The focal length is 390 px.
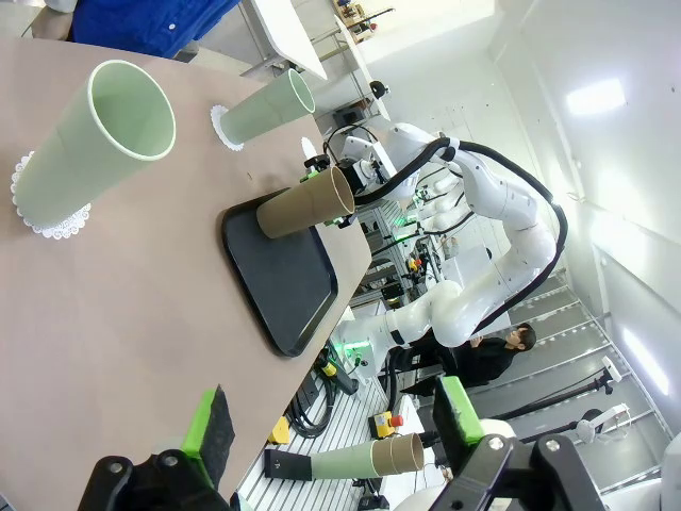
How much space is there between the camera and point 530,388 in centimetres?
379.1

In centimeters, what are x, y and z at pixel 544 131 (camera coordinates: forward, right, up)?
(407.6, 249.7, 157.8)

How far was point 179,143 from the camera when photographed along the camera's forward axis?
1.689ft

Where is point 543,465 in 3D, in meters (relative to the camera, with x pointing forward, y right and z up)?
(0.078, 0.051, -0.051)

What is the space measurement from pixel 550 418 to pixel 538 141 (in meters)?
3.308

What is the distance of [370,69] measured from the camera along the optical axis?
397.2cm

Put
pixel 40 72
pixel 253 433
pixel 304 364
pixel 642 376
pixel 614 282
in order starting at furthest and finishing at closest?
pixel 614 282 → pixel 642 376 → pixel 304 364 → pixel 253 433 → pixel 40 72

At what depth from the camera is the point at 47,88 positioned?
12.10 inches

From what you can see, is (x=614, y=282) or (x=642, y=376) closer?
(x=642, y=376)

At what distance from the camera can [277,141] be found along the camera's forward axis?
2.767ft

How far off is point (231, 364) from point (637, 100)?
326.8 cm

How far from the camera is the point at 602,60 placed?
7.727ft

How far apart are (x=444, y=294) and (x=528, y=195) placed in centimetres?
42.5

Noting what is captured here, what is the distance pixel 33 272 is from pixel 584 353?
15.720 ft

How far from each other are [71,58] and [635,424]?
4003 mm

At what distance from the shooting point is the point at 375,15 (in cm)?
365.3

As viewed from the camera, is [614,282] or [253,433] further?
[614,282]

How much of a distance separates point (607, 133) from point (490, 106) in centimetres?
180.2

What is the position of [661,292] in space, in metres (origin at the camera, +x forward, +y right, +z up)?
(2.639, 2.939, -0.287)

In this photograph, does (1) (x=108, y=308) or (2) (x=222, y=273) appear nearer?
(1) (x=108, y=308)

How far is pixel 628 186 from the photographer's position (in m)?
2.766

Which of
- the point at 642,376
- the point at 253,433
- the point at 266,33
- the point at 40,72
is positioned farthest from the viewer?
the point at 642,376

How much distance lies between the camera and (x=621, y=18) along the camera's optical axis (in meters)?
1.839
